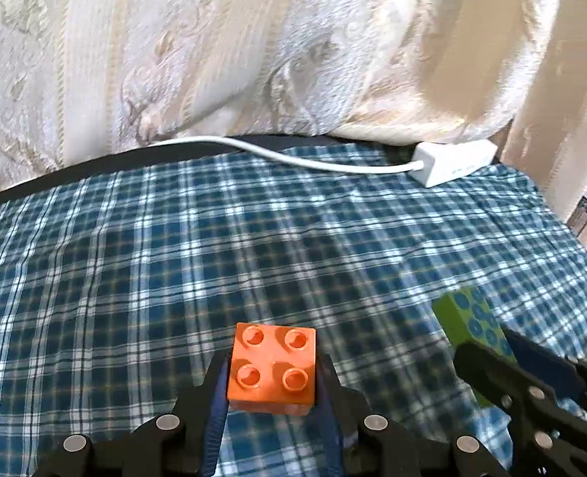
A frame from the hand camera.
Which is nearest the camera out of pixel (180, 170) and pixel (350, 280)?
Pixel (350, 280)
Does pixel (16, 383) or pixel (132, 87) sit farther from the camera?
Pixel (132, 87)
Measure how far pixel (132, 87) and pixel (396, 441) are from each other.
13.5 inches
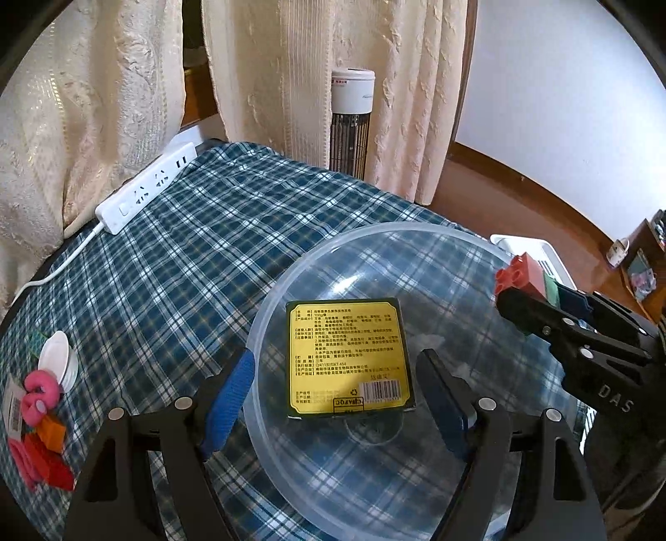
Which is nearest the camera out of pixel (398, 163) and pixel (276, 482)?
Pixel (276, 482)
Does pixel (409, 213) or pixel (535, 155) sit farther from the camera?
Pixel (535, 155)
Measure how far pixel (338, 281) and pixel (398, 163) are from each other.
40.6 inches
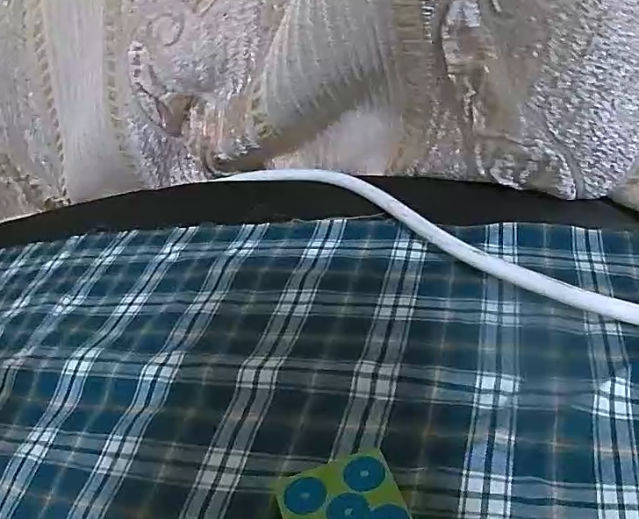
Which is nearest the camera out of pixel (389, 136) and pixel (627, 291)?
Pixel (627, 291)
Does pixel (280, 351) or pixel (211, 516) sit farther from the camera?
Pixel (280, 351)
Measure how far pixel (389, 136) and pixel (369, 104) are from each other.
0.8 inches
